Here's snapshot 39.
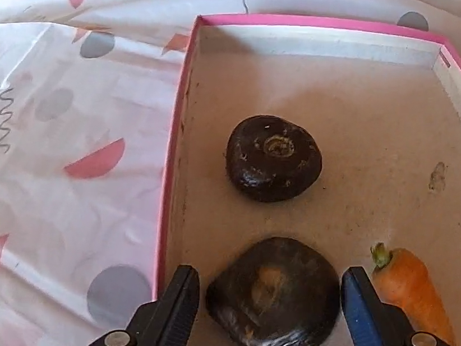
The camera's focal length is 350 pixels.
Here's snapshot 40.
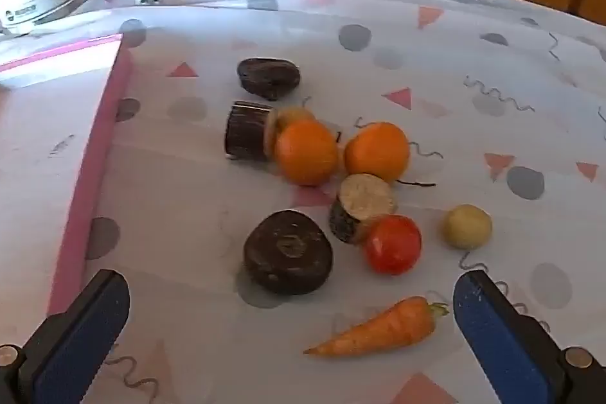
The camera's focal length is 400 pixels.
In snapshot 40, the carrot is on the right.
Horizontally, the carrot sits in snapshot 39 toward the right.
